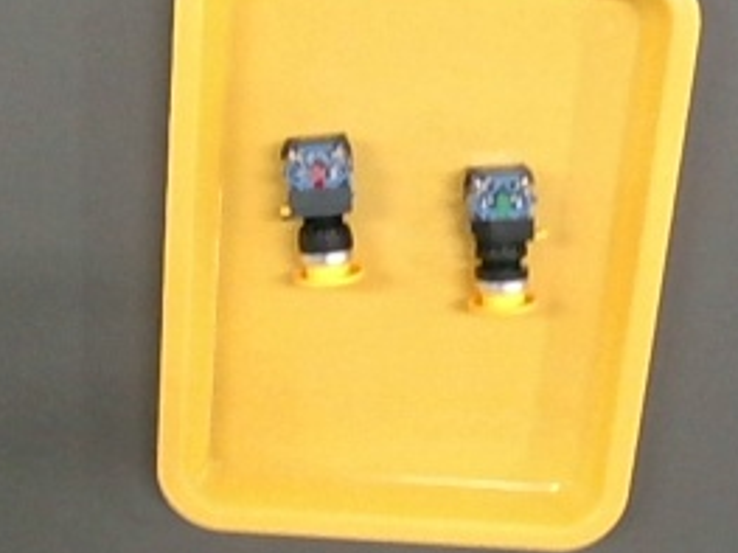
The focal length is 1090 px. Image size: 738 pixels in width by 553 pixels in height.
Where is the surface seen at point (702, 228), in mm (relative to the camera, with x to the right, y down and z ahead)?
(187, -27, 606)

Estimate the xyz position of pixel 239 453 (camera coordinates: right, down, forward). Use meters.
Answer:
(-0.075, 0.103, 0.637)

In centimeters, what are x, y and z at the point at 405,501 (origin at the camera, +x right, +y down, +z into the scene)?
(2.1, 13.0, 63.6)

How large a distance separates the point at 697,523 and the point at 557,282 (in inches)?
7.03

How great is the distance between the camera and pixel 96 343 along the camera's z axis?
620 mm

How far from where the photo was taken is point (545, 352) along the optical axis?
24.51 inches

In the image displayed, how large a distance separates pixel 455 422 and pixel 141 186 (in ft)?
0.734

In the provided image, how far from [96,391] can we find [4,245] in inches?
3.86

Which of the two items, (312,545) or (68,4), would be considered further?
(312,545)

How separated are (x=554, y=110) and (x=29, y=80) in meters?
0.282

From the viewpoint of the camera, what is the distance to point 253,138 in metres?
0.584

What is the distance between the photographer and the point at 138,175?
59.3cm

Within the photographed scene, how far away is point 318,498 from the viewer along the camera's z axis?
2.080ft

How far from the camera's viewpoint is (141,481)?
644 millimetres

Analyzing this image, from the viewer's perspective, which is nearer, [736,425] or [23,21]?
[23,21]

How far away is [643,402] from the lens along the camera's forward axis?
63.5cm

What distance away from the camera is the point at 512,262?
57.4 cm

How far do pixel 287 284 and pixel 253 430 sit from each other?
0.091 m

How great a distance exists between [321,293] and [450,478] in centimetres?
13.7

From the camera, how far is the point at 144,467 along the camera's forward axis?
641 millimetres

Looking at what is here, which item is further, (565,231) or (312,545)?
(312,545)
